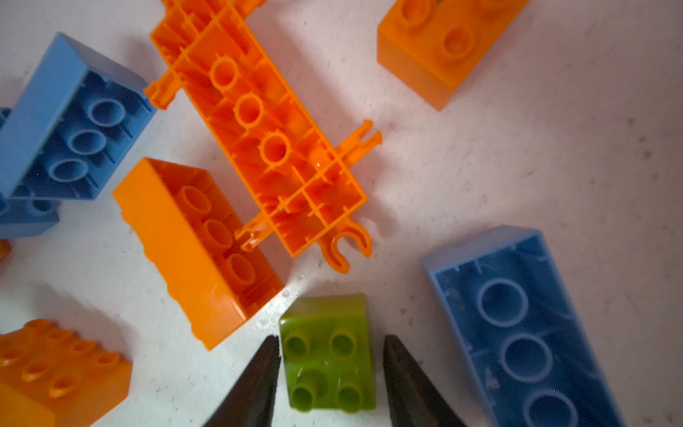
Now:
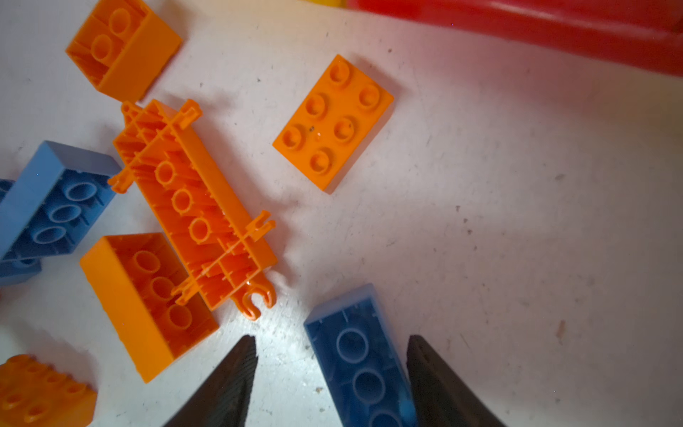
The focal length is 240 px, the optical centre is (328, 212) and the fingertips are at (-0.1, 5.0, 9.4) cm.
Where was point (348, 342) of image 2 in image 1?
[491, 299]
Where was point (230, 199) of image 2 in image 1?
[308, 114]
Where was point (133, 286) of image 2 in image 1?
[187, 223]
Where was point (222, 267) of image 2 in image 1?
[307, 198]
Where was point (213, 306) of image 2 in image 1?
[295, 252]
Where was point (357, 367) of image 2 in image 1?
[507, 332]
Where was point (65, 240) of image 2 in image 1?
[86, 182]
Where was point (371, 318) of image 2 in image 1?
[537, 263]
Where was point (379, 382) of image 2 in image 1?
[542, 352]
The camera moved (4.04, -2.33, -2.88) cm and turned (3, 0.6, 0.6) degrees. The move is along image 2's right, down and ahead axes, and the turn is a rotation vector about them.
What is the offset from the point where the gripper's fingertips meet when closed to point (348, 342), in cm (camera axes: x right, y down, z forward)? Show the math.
Match in image 1: (491, 299)
Lens distortion: small
With the camera's turn undone = (491, 299) rotated by (-3, -0.6, -0.6) degrees = (492, 311)
Disparity in x = 492 - 348 = 144 px
Pixels from centre = 492 - 328 = 164 px
Depth = (focal length · move right - pixels from centre · move ahead) / disparity = (240 · 4.04 - 164 · (-2.88)) / 144 = (969.6 - (-472.32)) / 144 = 1441.92 / 144 = 10.0 cm
Right of the camera ≈ 0.9 cm
Down from the camera ≈ 5.1 cm
Offset = (right, down, depth) - fingertips = (0.9, 5.1, 10.0) - (-0.1, 5.0, 9.4) = (1.0, 0.1, 0.6) cm
If I closed now, would that point be between the fingertips? yes
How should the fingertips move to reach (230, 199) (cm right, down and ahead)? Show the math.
Match in image 1: (308, 114)
Lens distortion: small
With the camera's turn undone = (308, 114) rotated by (-3, -0.6, -0.6) degrees = (305, 129)
Disparity in x = 305 - 230 = 75 px
Pixels from centre = 305 - 328 = -23 px
Depth = (focal length · move right - pixels from centre · move ahead) / disparity = (240 · 4.04 - (-23) · (-2.88)) / 75 = (969.6 - 66.24) / 75 = 903.36 / 75 = 12.0 cm
Right of the camera = (x - centre x) · depth / focal length = (230 - 328) · 12.0 / 240 = -4.9 cm
Down from the camera = (y - centre y) · depth / focal length = (199 - 212) · 12.0 / 240 = -0.7 cm
Offset = (right, down, depth) - fingertips = (-4.9, -0.7, 12.0) - (-0.1, 5.0, 9.4) = (-4.8, -5.7, 2.6) cm
If I closed now, would that point be between the fingertips? no
